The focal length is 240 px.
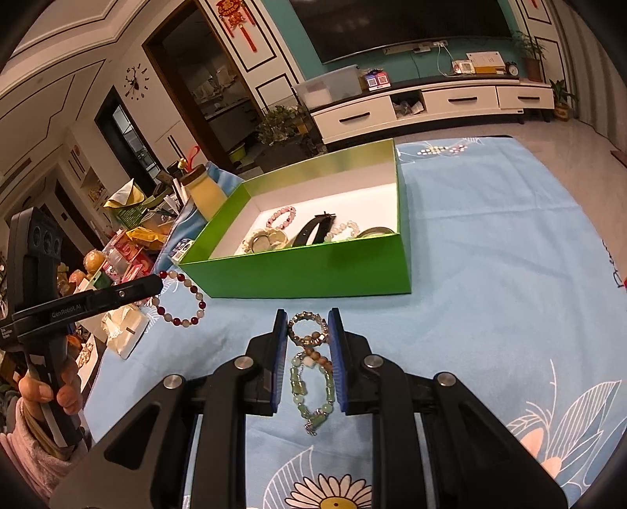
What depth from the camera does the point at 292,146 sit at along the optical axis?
1.657 meters

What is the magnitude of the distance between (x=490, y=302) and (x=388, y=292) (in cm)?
9.6

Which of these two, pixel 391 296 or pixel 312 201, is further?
pixel 312 201

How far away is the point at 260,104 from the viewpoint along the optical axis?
1863 mm

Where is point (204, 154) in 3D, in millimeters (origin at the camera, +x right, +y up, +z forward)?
(-1218, 1170, 2433)

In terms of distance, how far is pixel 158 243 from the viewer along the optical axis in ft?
1.667

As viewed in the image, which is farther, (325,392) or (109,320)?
(109,320)

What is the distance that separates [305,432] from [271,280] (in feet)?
0.494

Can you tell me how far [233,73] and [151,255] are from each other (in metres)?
3.919

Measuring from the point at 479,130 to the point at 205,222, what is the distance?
1787 mm

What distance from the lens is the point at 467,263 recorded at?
0.197 metres

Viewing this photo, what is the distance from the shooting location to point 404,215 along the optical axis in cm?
21.5

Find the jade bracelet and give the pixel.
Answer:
[313,391]

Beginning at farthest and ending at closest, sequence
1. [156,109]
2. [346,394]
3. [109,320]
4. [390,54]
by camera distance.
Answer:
[156,109]
[390,54]
[109,320]
[346,394]

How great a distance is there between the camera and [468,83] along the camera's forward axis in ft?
3.474

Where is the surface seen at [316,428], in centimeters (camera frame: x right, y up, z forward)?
(0.5, -13.3, 15.0)

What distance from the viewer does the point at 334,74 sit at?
1.330 meters

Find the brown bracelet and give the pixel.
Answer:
[309, 333]

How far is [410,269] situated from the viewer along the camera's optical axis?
0.209m
